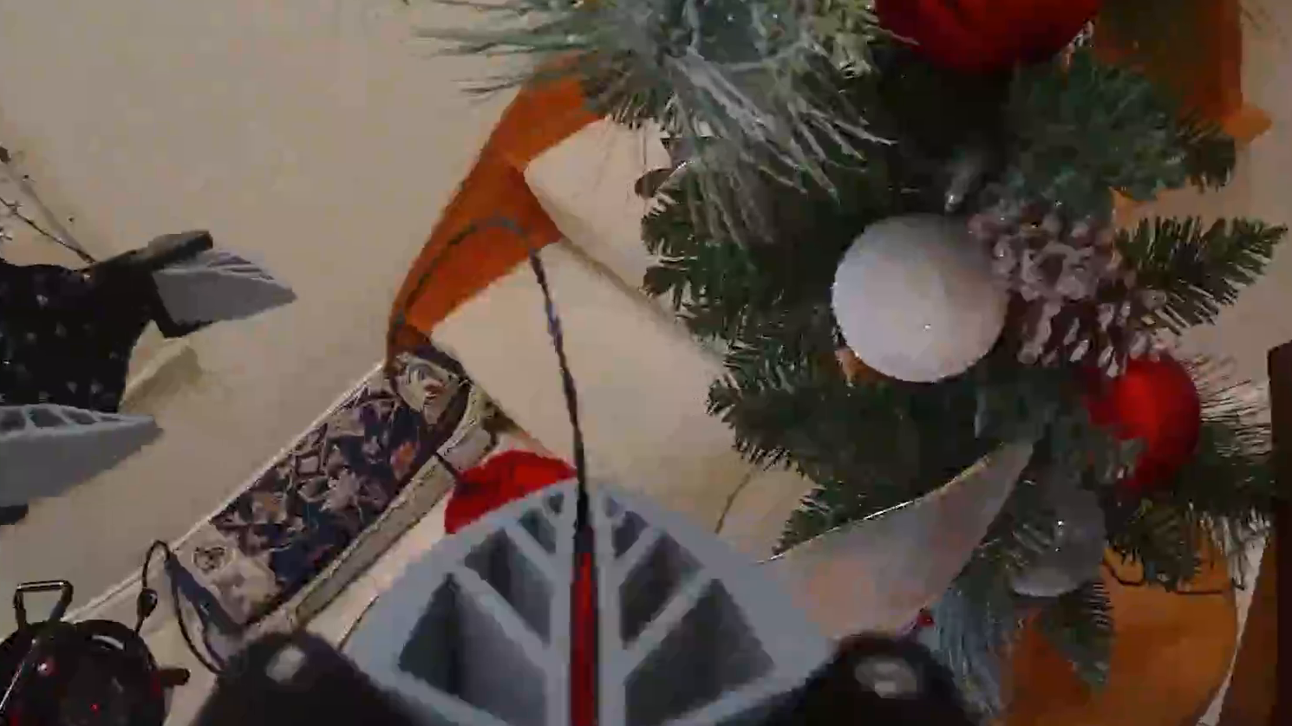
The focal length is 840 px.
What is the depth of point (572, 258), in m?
1.86
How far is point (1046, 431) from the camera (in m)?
0.33
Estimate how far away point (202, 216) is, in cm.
153.9
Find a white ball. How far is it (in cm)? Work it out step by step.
Position in the image: (916, 296)
Edges: (867, 229), (965, 368)
Apparent span = √((965 - 867)² + (368 - 229)²) = 170 px
True span ≈ 6.7 cm
Depth = focal length · true span / apparent span = 840 · 6.7 / 170 = 33.1 cm
